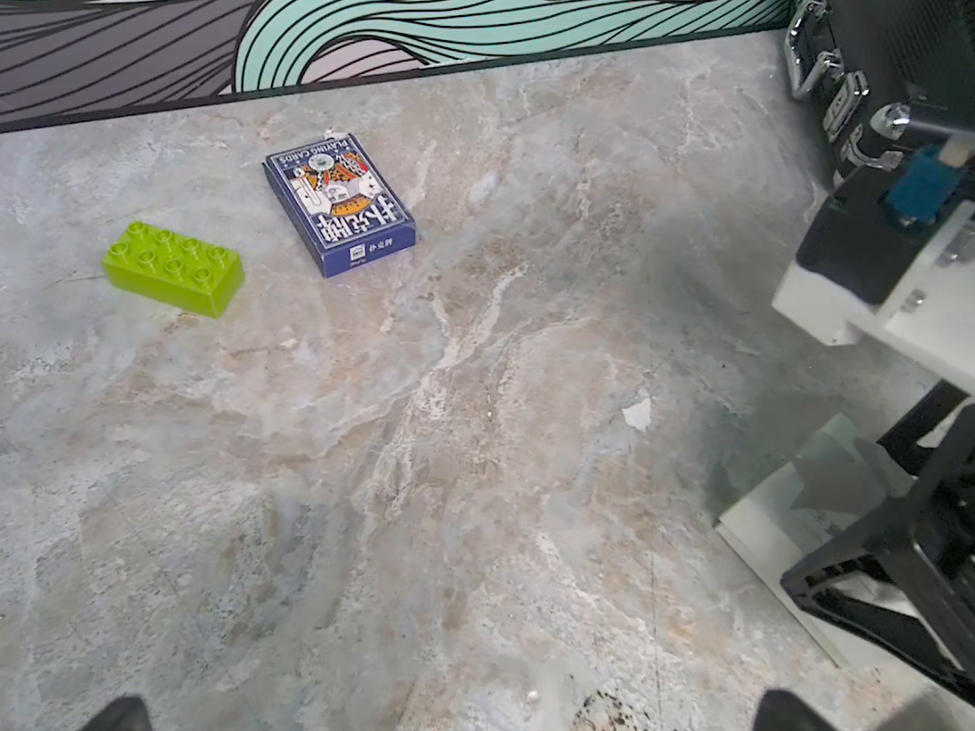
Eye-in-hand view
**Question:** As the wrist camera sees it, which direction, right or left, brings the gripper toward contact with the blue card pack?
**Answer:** Left.

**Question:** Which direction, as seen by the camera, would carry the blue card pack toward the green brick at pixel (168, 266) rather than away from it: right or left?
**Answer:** Left.

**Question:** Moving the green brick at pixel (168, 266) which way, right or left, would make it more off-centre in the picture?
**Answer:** Left.

